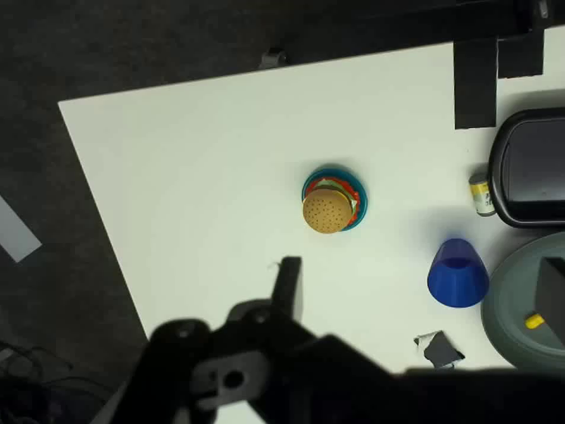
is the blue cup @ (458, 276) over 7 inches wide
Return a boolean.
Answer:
false
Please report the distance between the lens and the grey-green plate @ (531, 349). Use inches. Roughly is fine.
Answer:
Looks like 26 inches.
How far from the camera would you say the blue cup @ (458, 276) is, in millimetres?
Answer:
It's roughly 566 millimetres from the lens.
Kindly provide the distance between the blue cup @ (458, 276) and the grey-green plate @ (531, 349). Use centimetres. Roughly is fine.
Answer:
Best guess: 21 centimetres.
